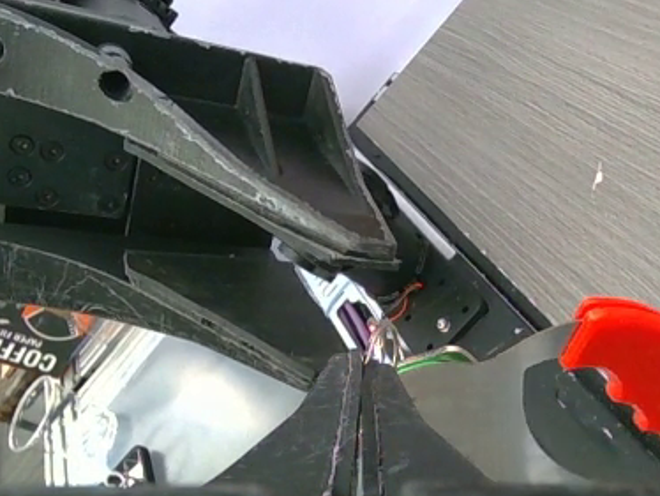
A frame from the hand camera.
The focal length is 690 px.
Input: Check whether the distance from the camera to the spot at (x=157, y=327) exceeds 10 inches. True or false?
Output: False.
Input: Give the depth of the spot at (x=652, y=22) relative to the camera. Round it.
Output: The camera is 21 inches from the spot at (x=652, y=22).
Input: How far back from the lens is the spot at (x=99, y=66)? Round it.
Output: Roughly 7 inches from the viewpoint.
